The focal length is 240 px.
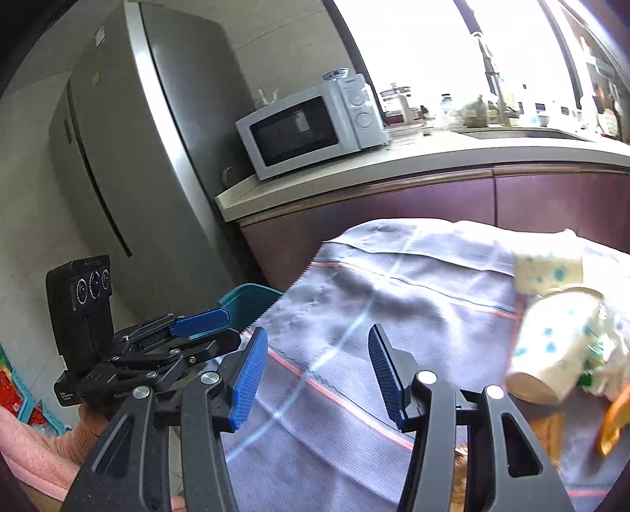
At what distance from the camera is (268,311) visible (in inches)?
12.77

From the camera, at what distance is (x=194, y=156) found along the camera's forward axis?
1.931 feet

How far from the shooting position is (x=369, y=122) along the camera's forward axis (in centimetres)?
61.4

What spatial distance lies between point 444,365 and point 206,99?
96.3 cm

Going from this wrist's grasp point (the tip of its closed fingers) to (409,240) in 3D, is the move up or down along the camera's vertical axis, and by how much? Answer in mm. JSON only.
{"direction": "up", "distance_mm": 82}

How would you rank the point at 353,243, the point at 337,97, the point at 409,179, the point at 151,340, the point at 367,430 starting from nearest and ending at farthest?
the point at 367,430 → the point at 151,340 → the point at 353,243 → the point at 409,179 → the point at 337,97

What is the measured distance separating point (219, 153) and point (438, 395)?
0.853m

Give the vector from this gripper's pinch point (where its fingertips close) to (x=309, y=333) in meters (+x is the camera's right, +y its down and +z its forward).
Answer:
(-0.009, 0.030, 0.131)

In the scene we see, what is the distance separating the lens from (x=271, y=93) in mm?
787

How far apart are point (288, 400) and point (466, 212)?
0.569 m

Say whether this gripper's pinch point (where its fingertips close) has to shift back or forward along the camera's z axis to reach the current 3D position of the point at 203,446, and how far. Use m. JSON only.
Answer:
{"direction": "back", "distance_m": 0.083}

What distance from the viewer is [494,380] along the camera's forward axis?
0.473 feet

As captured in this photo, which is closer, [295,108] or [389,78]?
[295,108]

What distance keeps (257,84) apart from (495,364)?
1.274 m

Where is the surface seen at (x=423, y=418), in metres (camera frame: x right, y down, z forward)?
(0.034, 0.047, 0.062)

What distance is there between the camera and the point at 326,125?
24.91 inches

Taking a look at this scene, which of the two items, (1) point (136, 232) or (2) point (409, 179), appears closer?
(2) point (409, 179)

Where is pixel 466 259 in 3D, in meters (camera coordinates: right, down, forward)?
(0.184, -0.016, 0.259)

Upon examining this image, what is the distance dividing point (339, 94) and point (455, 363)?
0.719 m

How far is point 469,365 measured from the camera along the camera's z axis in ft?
0.546

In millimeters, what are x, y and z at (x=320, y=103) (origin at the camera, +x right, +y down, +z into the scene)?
(10, -502, 592)

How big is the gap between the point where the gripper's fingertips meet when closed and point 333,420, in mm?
94

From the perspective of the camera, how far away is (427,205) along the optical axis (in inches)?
20.75

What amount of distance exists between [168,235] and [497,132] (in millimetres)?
1294

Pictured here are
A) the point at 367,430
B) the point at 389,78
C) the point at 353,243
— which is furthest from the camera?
the point at 389,78

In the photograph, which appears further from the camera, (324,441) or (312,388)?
(312,388)

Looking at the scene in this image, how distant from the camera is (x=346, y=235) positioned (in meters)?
0.410
